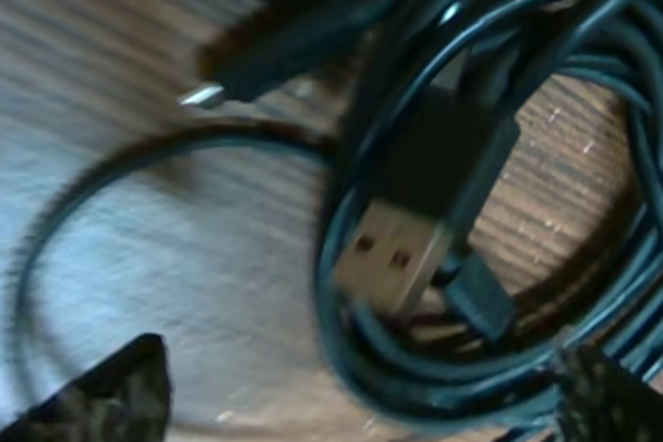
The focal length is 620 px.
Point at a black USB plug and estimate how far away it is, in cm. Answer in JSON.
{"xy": [454, 140], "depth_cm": 10.4}
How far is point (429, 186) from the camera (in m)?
0.103
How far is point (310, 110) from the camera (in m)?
0.115
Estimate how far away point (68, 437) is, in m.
0.065
